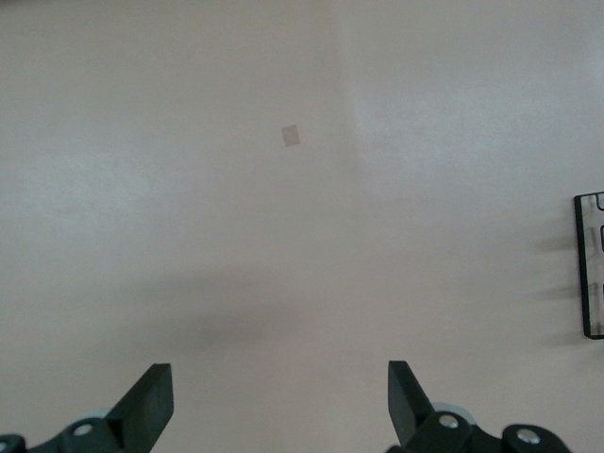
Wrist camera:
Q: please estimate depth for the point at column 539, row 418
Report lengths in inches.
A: 23
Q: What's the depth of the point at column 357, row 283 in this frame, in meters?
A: 0.58
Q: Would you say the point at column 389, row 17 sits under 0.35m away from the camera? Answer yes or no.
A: no
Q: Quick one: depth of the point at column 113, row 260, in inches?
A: 23
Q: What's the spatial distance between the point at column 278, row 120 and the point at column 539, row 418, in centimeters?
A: 63
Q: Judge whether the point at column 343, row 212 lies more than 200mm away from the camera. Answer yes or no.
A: yes
